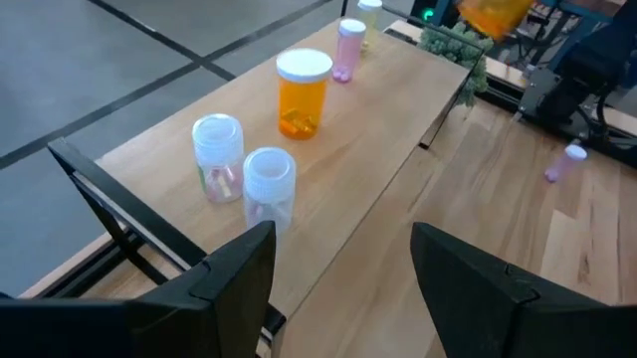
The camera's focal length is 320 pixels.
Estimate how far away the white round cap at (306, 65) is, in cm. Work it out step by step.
Actual span ≈ 4.4 cm
Edges: (277, 65), (331, 65)
Span in the image = 331 - 277 = 54 px
Distance = focal length * actual span / span in the image = 320 * 4.4 / 54 = 26.1 cm
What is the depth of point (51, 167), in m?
1.454
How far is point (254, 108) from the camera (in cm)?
31.9
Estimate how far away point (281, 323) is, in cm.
16.9
